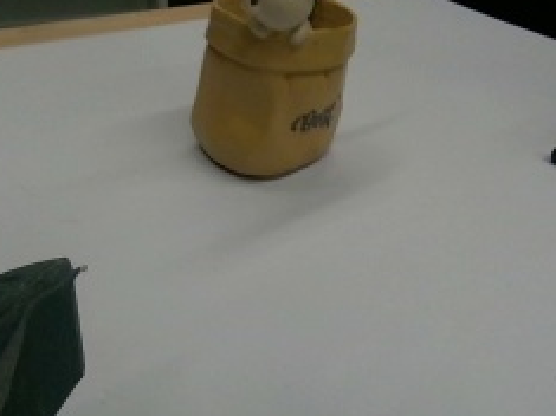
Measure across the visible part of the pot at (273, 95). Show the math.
Actual size ≈ 7.4 cm
Edges: (202, 71), (341, 97)
Apparent size = √((341 − 202)² + (97 − 71)²) = 141 px
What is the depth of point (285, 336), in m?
0.199
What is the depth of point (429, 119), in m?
0.365
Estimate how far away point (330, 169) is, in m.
0.297
